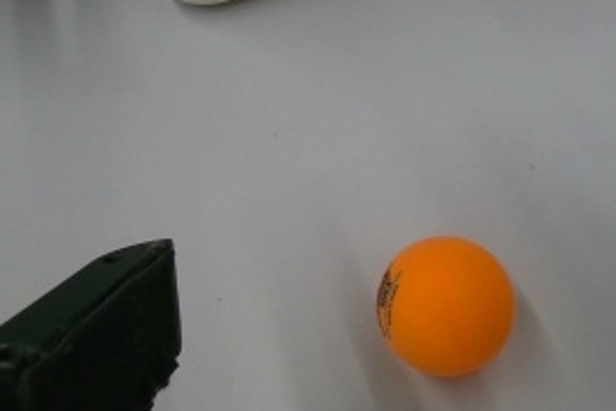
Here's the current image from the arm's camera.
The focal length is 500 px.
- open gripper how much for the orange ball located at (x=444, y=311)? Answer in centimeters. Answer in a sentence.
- A gripper closing on the orange ball located at (x=444, y=311) needs an opening of about 3.7 cm.
